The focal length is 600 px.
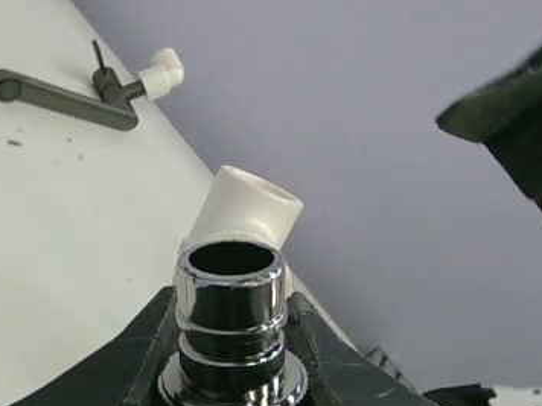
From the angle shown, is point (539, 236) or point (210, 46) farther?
point (210, 46)

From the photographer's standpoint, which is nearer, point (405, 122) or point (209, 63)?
point (405, 122)

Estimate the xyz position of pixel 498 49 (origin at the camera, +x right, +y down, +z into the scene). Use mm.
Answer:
(275, -186, 749)

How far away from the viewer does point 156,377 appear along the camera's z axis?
93mm

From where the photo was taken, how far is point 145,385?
8.6 cm

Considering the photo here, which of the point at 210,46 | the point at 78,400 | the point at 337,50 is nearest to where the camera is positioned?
the point at 78,400

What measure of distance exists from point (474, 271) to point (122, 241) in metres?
0.474

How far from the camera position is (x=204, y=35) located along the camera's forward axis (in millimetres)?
864

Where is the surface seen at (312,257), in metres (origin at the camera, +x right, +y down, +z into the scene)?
(0.059, 0.079, 0.856)

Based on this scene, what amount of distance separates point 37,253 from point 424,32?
21.86 inches

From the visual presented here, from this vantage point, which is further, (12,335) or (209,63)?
(209,63)

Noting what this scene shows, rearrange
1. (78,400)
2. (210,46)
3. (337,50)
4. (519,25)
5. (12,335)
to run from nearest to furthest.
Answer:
(78,400)
(12,335)
(519,25)
(337,50)
(210,46)

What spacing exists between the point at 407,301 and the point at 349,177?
0.188 metres

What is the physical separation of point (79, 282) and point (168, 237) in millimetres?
163

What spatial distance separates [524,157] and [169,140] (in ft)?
1.842

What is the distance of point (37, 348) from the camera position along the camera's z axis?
0.388m

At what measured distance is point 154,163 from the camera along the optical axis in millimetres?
715

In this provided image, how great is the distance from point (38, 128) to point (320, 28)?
412 millimetres

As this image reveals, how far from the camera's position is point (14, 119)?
549mm

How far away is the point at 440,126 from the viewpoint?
264 mm

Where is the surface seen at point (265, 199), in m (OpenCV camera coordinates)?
(-0.002, -0.001, 0.210)

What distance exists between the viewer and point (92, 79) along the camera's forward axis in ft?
2.421

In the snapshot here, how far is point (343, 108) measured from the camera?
2.678ft
